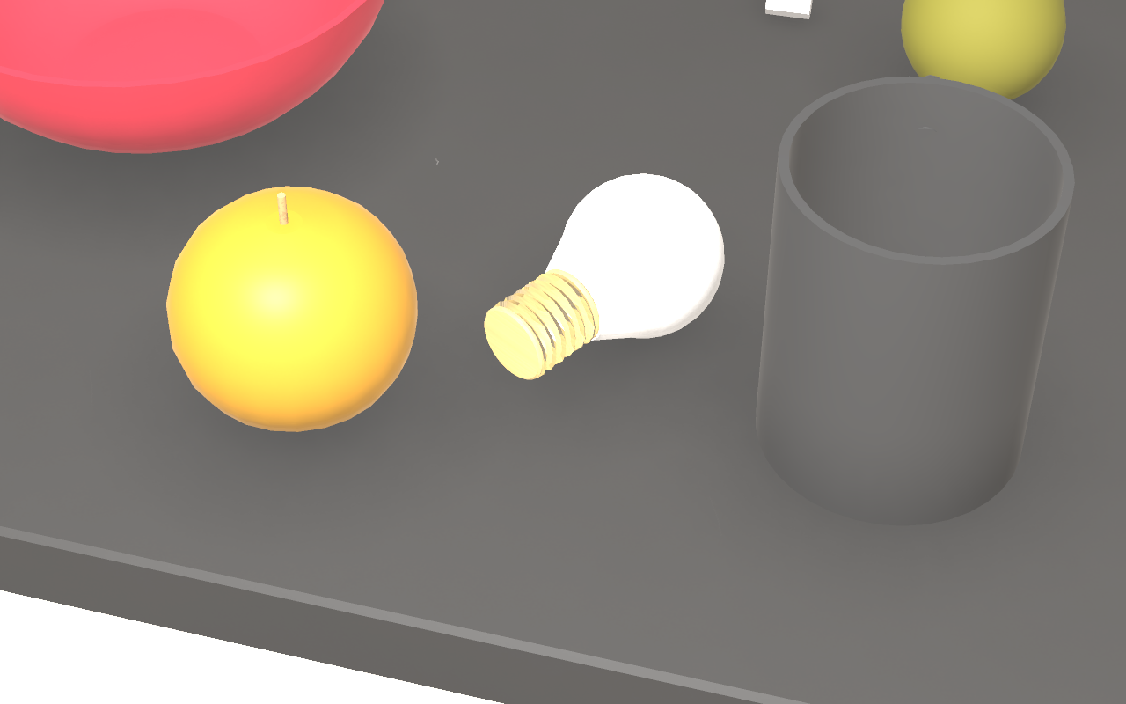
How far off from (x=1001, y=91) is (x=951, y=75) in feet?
0.06

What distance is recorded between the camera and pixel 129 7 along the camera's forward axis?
34.34 inches

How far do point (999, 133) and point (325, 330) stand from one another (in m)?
0.20

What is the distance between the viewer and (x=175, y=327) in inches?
27.35

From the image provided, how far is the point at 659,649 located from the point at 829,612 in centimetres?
5.1

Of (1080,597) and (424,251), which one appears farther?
(424,251)

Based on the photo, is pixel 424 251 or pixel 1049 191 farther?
pixel 424 251

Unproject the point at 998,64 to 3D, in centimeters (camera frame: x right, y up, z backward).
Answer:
(14.8, 9.8, -80.4)

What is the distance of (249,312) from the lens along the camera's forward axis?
0.68 meters

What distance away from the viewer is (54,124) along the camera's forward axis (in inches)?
30.15

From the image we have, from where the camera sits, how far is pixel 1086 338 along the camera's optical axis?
75.4 centimetres

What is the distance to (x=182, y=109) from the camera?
0.76m

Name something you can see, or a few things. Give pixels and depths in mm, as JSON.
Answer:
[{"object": "bulb", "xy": [613, 275], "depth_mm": 716}]

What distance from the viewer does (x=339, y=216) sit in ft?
2.27

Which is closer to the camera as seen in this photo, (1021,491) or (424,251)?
(1021,491)

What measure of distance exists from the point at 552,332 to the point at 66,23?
26.1cm

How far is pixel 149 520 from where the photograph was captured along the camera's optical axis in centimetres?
69.6

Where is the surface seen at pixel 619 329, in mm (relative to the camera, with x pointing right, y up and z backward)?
(17, 7, -725)
